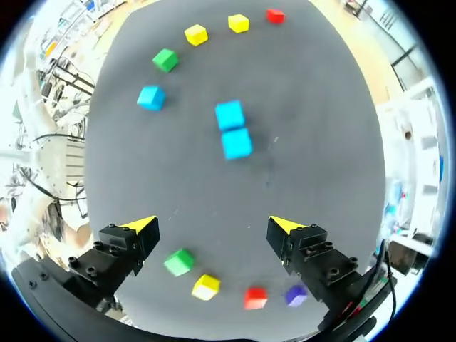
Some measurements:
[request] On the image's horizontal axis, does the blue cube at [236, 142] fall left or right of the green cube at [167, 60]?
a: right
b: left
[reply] a
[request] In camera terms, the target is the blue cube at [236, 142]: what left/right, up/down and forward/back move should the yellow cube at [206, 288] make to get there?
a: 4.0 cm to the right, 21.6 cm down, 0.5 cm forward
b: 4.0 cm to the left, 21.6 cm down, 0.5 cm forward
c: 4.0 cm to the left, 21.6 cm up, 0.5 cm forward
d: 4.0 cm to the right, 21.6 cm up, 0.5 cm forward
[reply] d
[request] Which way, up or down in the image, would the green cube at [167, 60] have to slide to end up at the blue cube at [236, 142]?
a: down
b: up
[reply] a
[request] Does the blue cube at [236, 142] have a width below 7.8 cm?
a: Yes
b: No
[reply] a
